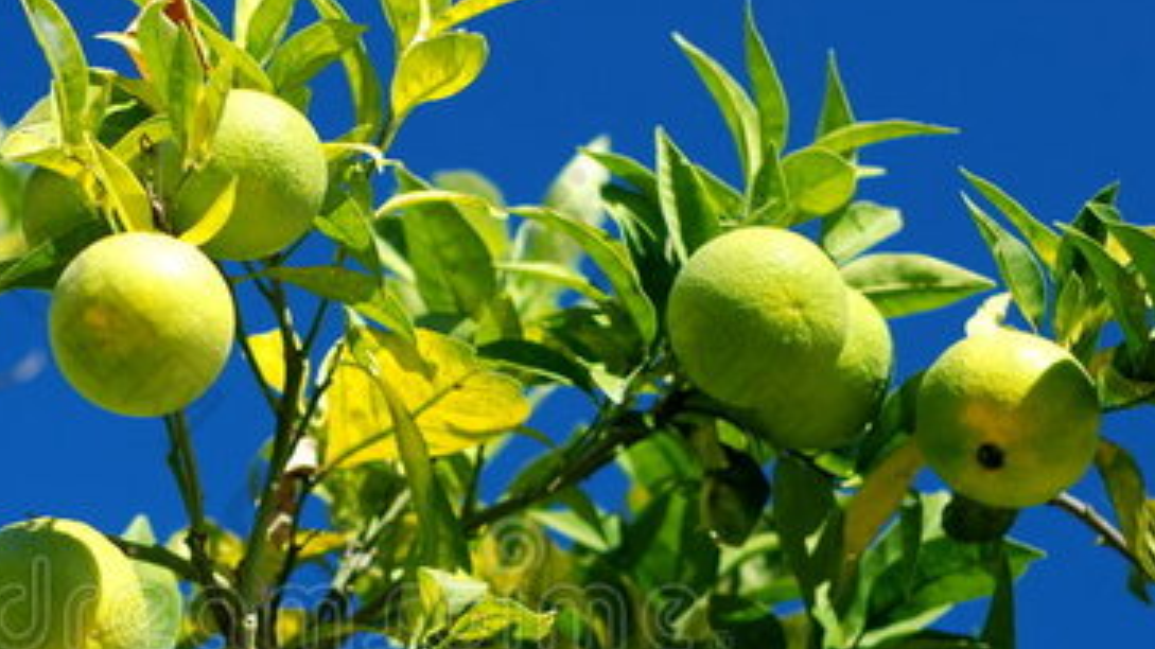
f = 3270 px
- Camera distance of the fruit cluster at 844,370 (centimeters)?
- 110.7 centimeters.
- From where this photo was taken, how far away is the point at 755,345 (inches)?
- 42.2 inches.
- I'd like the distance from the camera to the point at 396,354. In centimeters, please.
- 110.8 centimeters.
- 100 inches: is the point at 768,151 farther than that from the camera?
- No.
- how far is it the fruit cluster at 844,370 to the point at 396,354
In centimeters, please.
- 15.2 centimeters.
